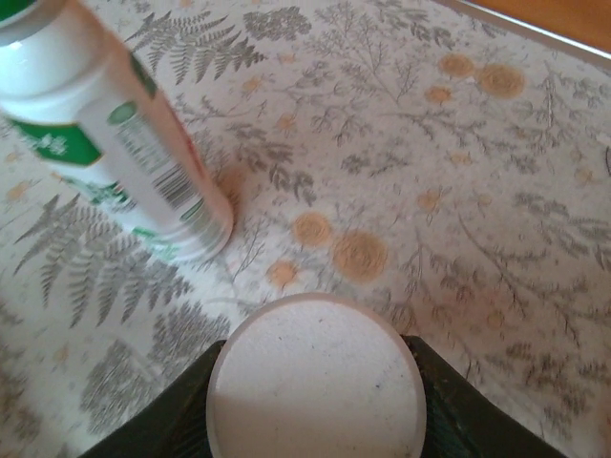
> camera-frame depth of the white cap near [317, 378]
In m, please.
0.065m
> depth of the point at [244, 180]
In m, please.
0.300m
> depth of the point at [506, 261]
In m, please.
0.252m
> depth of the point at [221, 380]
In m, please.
0.067m
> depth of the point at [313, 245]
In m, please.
0.271m
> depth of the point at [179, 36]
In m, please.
0.384m
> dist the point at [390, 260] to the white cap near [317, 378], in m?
0.203m
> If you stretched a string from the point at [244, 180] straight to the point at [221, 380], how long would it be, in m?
0.245m
